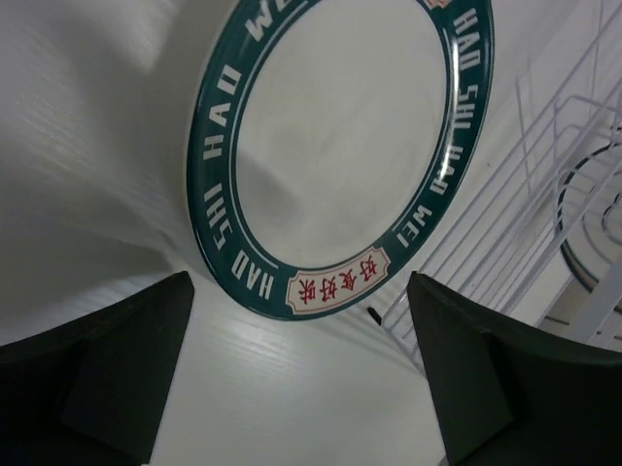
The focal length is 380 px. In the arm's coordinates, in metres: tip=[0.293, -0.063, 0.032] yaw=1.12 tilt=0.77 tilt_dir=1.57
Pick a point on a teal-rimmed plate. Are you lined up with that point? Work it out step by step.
Teal-rimmed plate: at (341, 147)
Going straight down, the gripper lands at: (257, 251)
Offset right in the image: about 0.050 m
Offset up in the image: about 0.035 m
Image right, in the arm's axes = (cos(yaw), sin(yaw)) = (cos(1.12), sin(1.12)) = (0.436, 0.900)
Image up, in the arm's axes = (-sin(yaw), cos(yaw)) = (-0.900, 0.436)
Move = offset right * image right + offset up * image up = 0.050 * (0.436, 0.900) + 0.035 * (-0.900, 0.436) = (-0.010, 0.060) m
Goal = tip + move = (0.293, -0.063) + (-0.010, 0.060) = (0.283, -0.003) m
Length of the move = sqrt((-0.010)^2 + 0.060^2) = 0.061 m
Lined up (within 0.02 m)? 0.061 >= 0.02, so no
